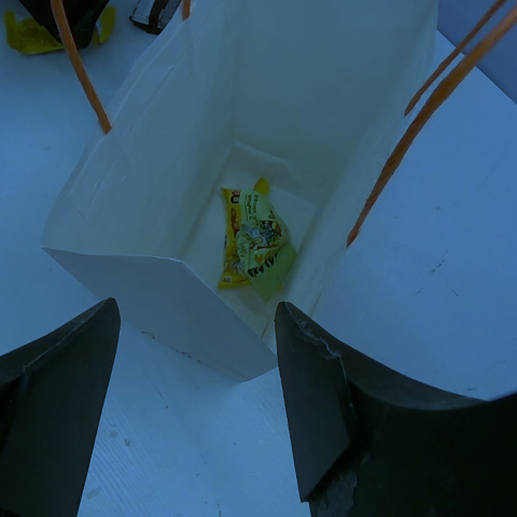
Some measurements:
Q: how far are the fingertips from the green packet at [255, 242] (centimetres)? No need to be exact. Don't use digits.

twenty-six centimetres

